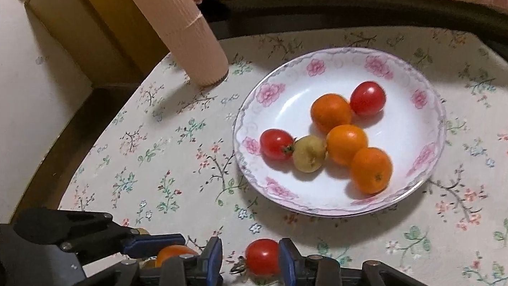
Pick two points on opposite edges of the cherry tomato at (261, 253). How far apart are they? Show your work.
Real span: about 2.8 cm
Endpoints: (261, 238), (263, 276)
Span in the image = sqrt((263 - 261)^2 + (276 - 238)^2) = 38 px
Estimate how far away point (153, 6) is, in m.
0.231
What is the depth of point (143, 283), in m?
0.083
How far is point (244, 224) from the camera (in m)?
0.223
